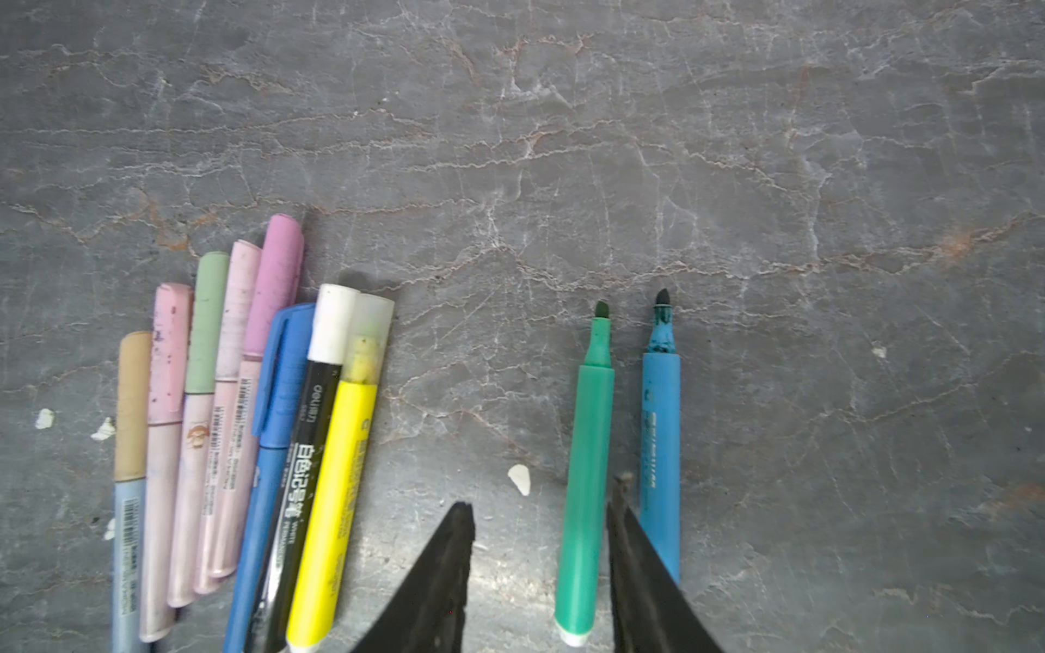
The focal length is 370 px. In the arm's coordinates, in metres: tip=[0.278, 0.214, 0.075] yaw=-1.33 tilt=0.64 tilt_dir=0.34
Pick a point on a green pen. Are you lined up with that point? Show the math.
Green pen: at (585, 452)
Going straight down, the gripper lands at: (543, 467)
Offset right in the image ≈ 0.017 m
Offset up in the image ≈ 0.008 m
Image right, in the arm's axes = (cos(yaw), sin(yaw)) = (cos(-1.33), sin(-1.33)) = (0.238, -0.971)
Image up, in the arm's axes = (-sin(yaw), cos(yaw)) = (0.971, 0.238)
Move = offset right × image right + offset up × image up = 0.017 × (0.238, -0.971) + 0.008 × (0.971, 0.238) = (0.012, -0.015) m
Goal = tip + move = (0.278, 0.214) + (0.012, -0.015) = (0.290, 0.199) m
Length of the move = √(0.012² + (-0.015)²) = 0.019 m
Lined up (within 0.02 m)? 0.019 < 0.02, so yes
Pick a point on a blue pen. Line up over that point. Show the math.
Blue pen: at (661, 429)
Going straight down, the gripper lands at: (543, 467)
Offset right in the image ≈ 0.047 m
Offset up in the image ≈ 0.016 m
Image right, in the arm's axes = (cos(yaw), sin(yaw)) = (cos(-1.33), sin(-1.33)) = (0.238, -0.971)
Image up, in the arm's axes = (-sin(yaw), cos(yaw)) = (0.971, 0.238)
Move = offset right × image right + offset up × image up = 0.047 × (0.238, -0.971) + 0.016 × (0.971, 0.238) = (0.027, -0.042) m
Goal = tip + move = (0.278, 0.214) + (0.027, -0.042) = (0.305, 0.172) m
Length of the move = √(0.027² + (-0.042)²) = 0.050 m
Lined up to begin with (within 0.02 m)? 0.050 ≥ 0.02, so no
